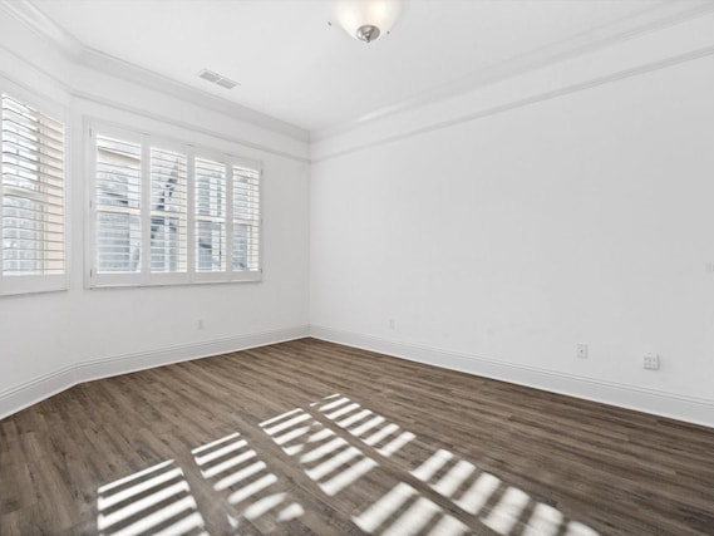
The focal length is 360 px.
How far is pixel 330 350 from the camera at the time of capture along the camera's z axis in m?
4.89

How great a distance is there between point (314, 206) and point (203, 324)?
2439 mm

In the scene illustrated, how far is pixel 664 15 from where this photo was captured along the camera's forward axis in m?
2.84

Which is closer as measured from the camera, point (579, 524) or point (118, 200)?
point (579, 524)

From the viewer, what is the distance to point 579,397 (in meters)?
3.27

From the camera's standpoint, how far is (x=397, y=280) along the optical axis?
184 inches

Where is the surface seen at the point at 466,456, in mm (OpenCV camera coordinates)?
(672, 1165, 2238)

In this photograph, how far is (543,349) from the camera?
11.5ft

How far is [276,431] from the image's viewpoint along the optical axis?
255 cm

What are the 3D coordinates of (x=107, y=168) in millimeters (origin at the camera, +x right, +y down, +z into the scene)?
(-2564, -1015, 3647)

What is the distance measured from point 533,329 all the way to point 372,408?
180cm

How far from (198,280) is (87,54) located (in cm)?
249

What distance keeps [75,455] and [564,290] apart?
396 cm

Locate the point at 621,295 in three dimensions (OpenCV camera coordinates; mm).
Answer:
(2243, 235, 3093)

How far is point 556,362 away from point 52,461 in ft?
12.9

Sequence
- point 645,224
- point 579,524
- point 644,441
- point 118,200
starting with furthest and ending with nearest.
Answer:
point 118,200 → point 645,224 → point 644,441 → point 579,524

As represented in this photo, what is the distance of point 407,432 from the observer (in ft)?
8.36

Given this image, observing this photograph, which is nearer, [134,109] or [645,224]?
[645,224]

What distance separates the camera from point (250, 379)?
144 inches

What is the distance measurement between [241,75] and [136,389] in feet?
11.0

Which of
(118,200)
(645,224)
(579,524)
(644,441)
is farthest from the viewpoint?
(118,200)

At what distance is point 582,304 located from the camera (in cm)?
328

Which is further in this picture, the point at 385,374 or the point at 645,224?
the point at 385,374
